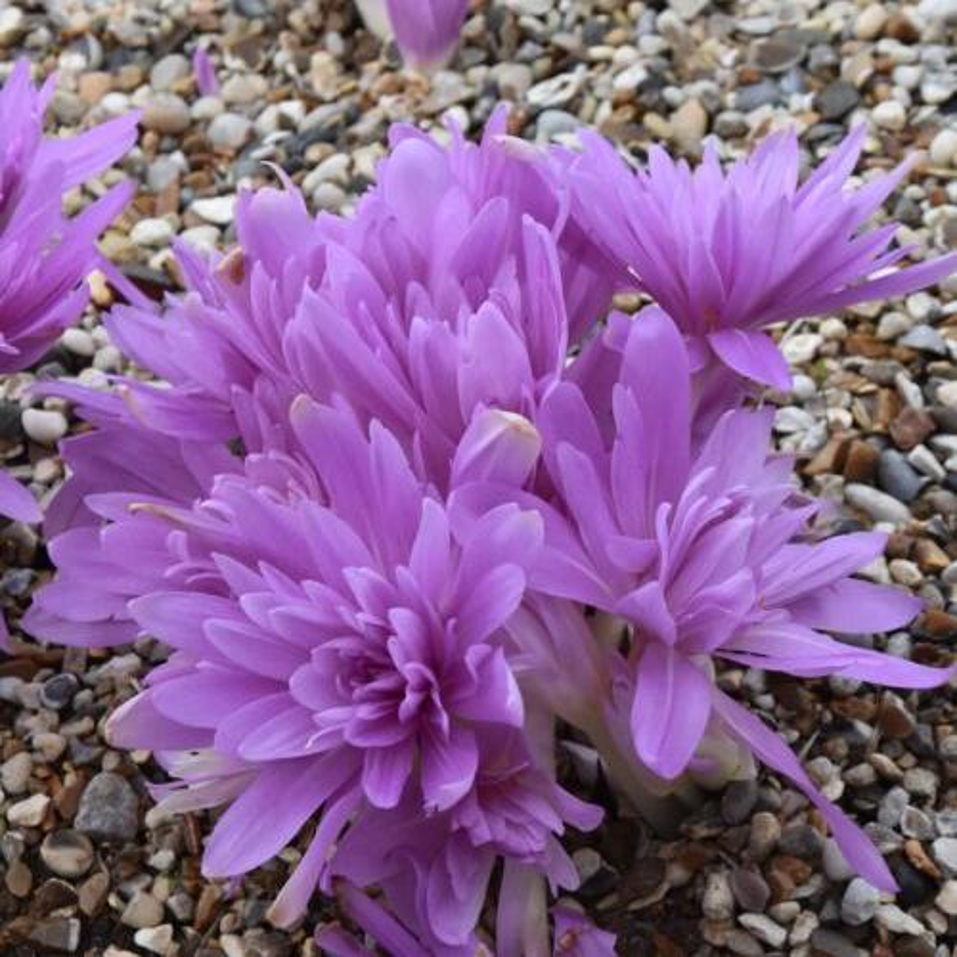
Q: Give me the longest visible dimension of the lilac petal at (804, 783).
A: 0.05 m
